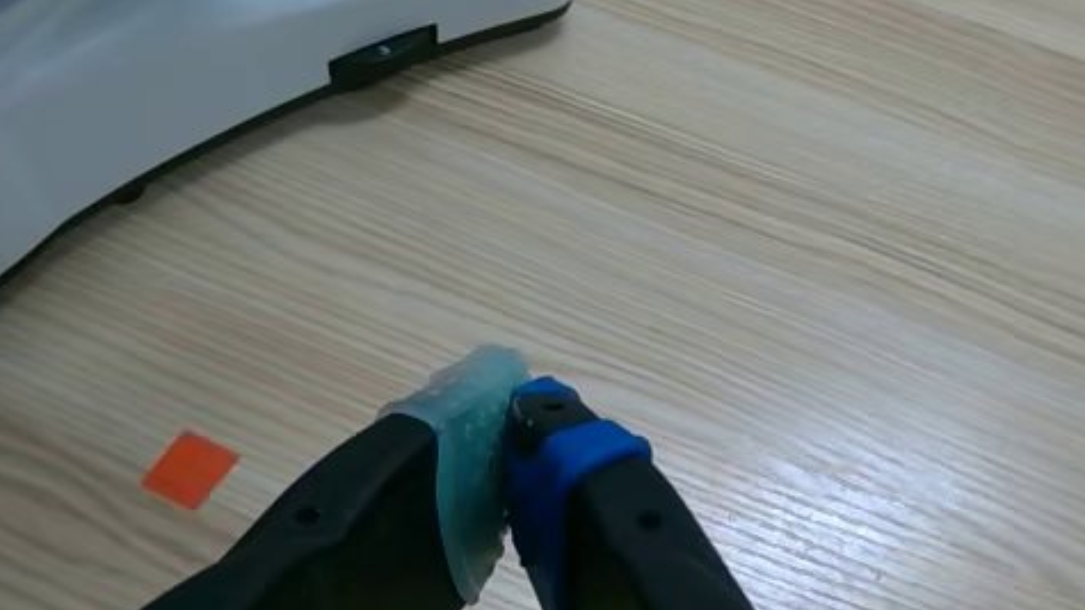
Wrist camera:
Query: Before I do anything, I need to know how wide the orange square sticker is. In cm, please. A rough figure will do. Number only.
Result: 2
